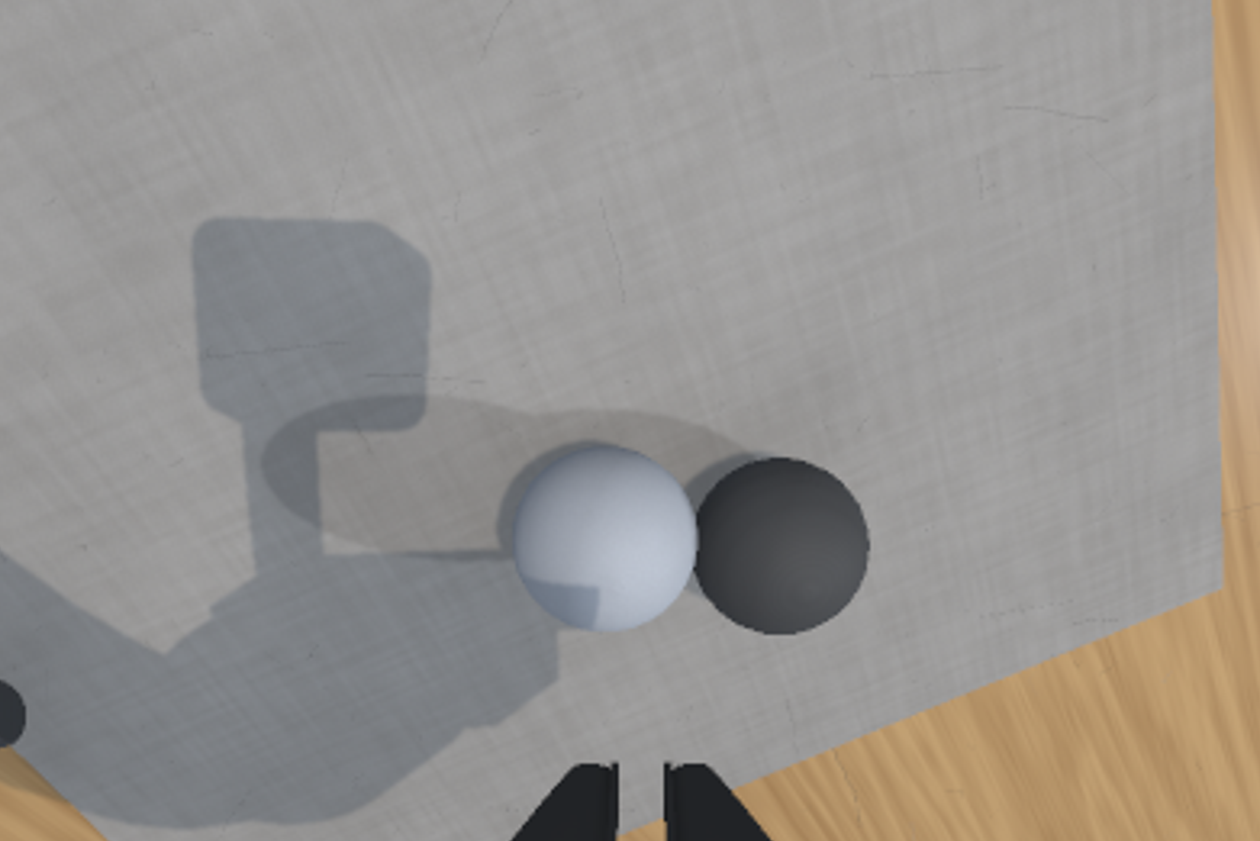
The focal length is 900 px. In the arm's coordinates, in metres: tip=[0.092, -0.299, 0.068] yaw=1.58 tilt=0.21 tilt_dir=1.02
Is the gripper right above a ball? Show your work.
Ball: pixel (604, 539)
Spot straight below the gripper: (566, 475)
Error right in the picture ≈ 0.006 m
Error up in the picture ≈ -0.008 m
Picture right, in the arm's axes = (cos(yaw), sin(yaw)) = (cos(1.58), sin(1.58)) = (-0.009, 1.000)
Picture up, in the arm's axes = (-sin(yaw), cos(yaw)) = (-1.000, -0.009)
Move = error right × picture right + error up × picture up = 0.006 × (-0.009, 1.000) + (-0.008) × (-1.000, -0.009) = (0.008, 0.006) m
New position = tip + move = (0.092, -0.299) + (0.008, 0.006) = (0.100, -0.293) m
Length of the move = √(0.008² + 0.006²) = 0.010 m
Lined up (within 0.02 m)? 0.010 < 0.02, so yes
